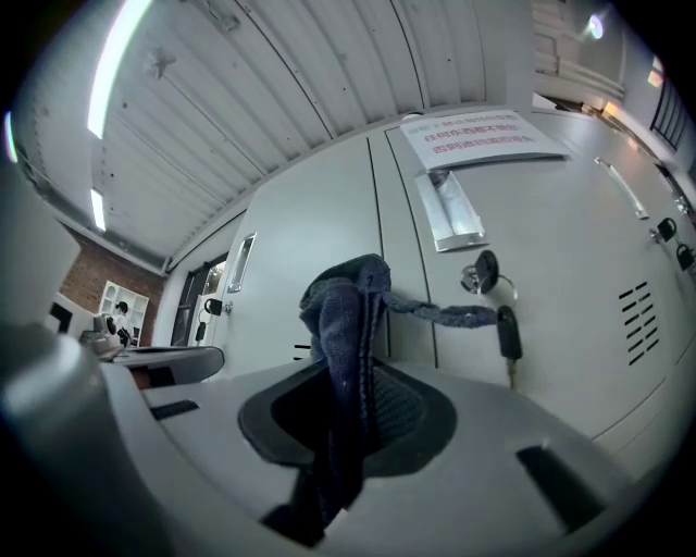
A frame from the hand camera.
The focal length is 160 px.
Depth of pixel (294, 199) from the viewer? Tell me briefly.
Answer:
Pixel (294, 199) appears at a camera distance of 24.4 centimeters.
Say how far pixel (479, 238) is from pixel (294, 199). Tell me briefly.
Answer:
The actual distance between pixel (479, 238) and pixel (294, 199) is close to 25.1 centimeters.
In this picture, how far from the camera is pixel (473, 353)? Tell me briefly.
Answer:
Pixel (473, 353) lies at roughly 8.5 centimeters from the camera.
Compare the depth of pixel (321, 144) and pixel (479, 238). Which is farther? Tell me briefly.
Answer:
In this photo, of pixel (321, 144) and pixel (479, 238), the more distant one is pixel (321, 144).
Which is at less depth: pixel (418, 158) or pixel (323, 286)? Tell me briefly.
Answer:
Checking pixel (418, 158) against pixel (323, 286), the one with less depth is pixel (323, 286).
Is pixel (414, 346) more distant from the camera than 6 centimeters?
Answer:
yes
